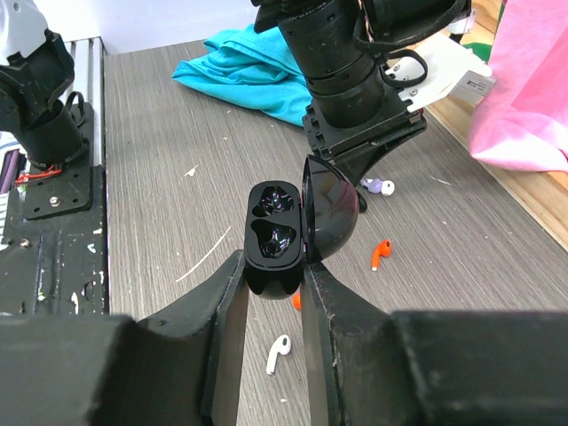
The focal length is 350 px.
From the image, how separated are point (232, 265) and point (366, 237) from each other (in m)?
0.26

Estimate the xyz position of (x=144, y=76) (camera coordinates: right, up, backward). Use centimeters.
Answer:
(-21.2, 22.0, -54.4)

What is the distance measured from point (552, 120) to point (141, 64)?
0.57 meters

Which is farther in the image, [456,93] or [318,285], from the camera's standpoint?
[456,93]

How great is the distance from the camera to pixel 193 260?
345mm

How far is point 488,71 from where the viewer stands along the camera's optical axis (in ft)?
0.90

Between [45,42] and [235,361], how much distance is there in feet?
1.22

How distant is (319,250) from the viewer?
0.378ft

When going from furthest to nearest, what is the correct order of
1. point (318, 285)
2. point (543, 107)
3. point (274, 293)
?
point (543, 107) > point (274, 293) > point (318, 285)

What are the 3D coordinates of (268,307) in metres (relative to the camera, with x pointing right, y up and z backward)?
(-0.010, -0.082, -0.314)

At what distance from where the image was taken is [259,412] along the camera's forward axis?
0.867ft

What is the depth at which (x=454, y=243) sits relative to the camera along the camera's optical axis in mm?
351

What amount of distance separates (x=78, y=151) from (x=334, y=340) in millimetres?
451

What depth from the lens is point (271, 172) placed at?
41.4 cm

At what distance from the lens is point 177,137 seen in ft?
1.50

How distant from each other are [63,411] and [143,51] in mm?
674

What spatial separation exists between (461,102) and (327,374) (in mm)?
445

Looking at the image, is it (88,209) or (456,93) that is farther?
(88,209)

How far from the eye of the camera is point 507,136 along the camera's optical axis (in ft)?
1.16

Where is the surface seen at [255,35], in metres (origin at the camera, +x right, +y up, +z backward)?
(-0.033, 0.247, -0.471)

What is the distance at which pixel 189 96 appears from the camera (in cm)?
51.0

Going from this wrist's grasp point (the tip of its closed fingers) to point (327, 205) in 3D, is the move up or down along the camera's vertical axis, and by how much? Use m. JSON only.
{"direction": "up", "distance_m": 0.022}

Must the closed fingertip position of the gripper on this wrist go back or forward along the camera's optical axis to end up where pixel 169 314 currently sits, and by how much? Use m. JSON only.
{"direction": "back", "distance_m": 0.069}

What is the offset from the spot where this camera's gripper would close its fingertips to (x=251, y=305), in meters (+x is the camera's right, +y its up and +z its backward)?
(-0.023, -0.062, -0.166)

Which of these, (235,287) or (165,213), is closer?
(235,287)

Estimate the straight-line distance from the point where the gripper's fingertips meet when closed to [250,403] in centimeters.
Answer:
17.4

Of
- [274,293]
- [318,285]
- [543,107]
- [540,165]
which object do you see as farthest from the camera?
[543,107]
